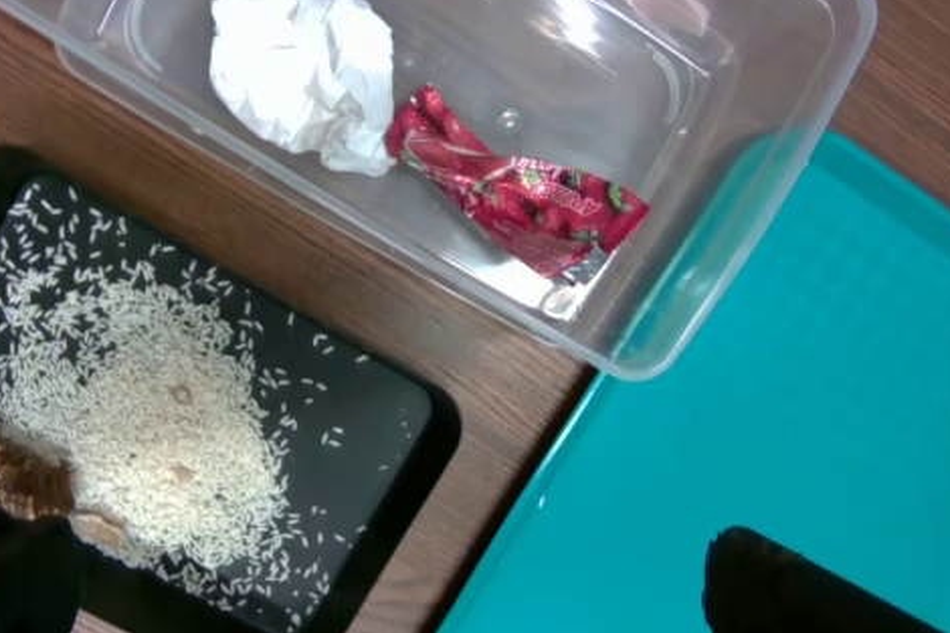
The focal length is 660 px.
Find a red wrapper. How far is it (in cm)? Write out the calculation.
Location: (552, 211)
Endpoints: (390, 130), (613, 247)
Apparent size = √((613 − 390)² + (247 − 130)²) = 252 px
Physical size ≈ 12.2 cm
Depth = focal length × physical size ÷ apparent size = 660 × 12.2 ÷ 252 = 32.0 cm
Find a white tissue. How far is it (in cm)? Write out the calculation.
Location: (302, 55)
Endpoints: (212, 68), (391, 63)
Apparent size = √((391 − 212)² + (68 − 63)²) = 179 px
Physical size ≈ 8.4 cm
Depth = focal length × physical size ÷ apparent size = 660 × 8.4 ÷ 179 = 31.0 cm
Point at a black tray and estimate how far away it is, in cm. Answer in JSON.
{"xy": [368, 480], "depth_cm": 36.5}
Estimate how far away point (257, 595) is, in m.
0.368
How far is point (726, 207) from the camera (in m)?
0.347
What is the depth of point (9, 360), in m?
0.345
